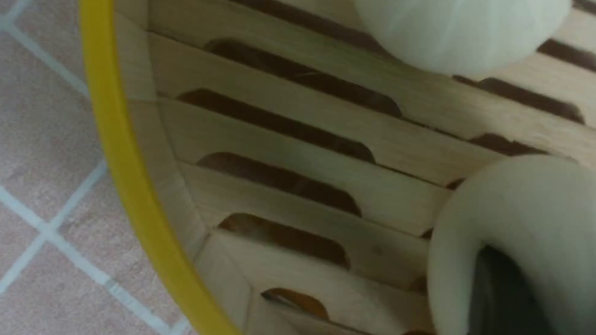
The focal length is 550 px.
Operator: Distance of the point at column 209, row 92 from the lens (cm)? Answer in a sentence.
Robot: The point at column 209, row 92 appears at a camera distance of 13.9 centimetres.
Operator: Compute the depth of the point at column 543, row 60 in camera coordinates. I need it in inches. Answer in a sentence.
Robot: The point at column 543, row 60 is at a depth of 5.4 inches.
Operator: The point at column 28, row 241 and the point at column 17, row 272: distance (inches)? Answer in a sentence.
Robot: Taking depth into account, the point at column 28, row 241 and the point at column 17, row 272 are 0.4 inches apart.
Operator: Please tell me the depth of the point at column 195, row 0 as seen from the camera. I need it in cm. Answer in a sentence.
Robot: The distance from the camera to the point at column 195, row 0 is 13.6 centimetres.
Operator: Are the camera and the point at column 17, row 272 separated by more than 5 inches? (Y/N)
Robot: Y.
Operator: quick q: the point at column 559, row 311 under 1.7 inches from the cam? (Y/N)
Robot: N.
